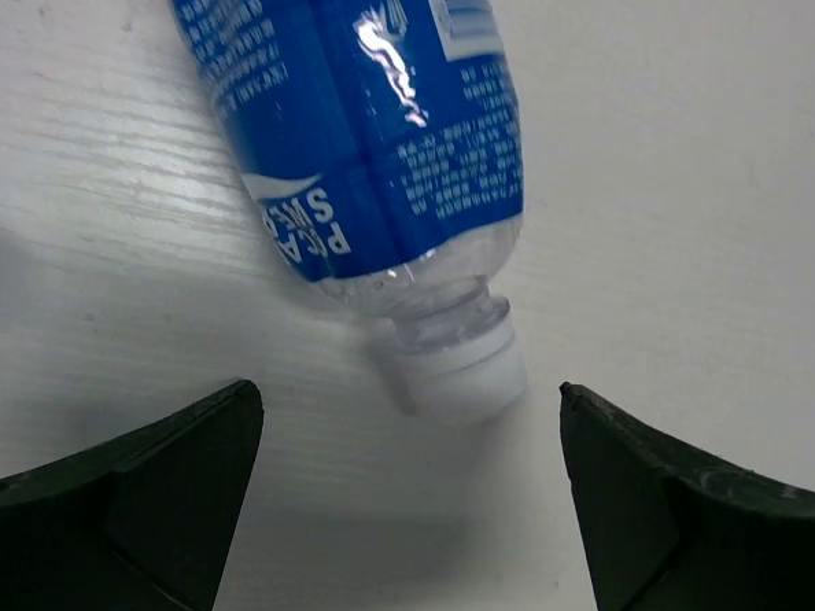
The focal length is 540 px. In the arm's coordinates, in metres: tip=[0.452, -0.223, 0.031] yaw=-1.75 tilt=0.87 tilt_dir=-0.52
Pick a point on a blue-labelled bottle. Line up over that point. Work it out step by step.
Blue-labelled bottle: at (365, 113)
Where the gripper would land: (408, 395)
Error right in the picture ≈ -0.023 m
Error up in the picture ≈ 0.060 m
Picture right, in the arm's axes = (cos(yaw), sin(yaw)) = (cos(-1.75), sin(-1.75)) = (-0.178, -0.984)
Picture up, in the arm's axes = (-sin(yaw), cos(yaw)) = (0.984, -0.178)
Move = error right × picture right + error up × picture up = -0.023 × (-0.178, -0.984) + 0.060 × (0.984, -0.178) = (0.063, 0.012) m
New position = tip + move = (0.452, -0.223) + (0.063, 0.012) = (0.515, -0.211) m
Distance to move = √(0.063² + 0.012²) = 0.064 m
Lined up to begin with (within 0.02 m)? 0.064 ≥ 0.02, so no
